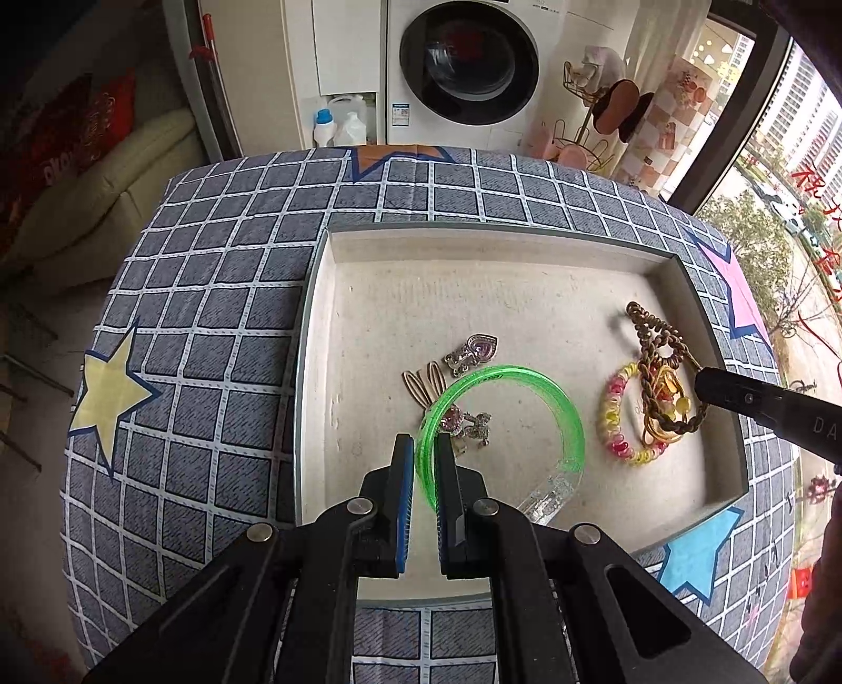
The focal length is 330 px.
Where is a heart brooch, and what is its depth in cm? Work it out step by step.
Location: (471, 355)
Edges: (448, 367), (497, 338)
Size in the image = √((497 - 448)² + (367 - 338)²) = 57 px
True size ≈ 3.5 cm
Depth = focal length × true size / size in the image = 330 × 3.5 / 57 = 20.3 cm
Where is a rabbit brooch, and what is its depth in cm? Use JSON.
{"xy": [463, 421], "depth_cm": 17.4}
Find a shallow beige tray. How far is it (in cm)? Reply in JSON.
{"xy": [474, 237], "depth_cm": 20.7}
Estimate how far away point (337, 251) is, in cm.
20.5
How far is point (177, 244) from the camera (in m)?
0.23
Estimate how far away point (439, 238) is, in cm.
20.6
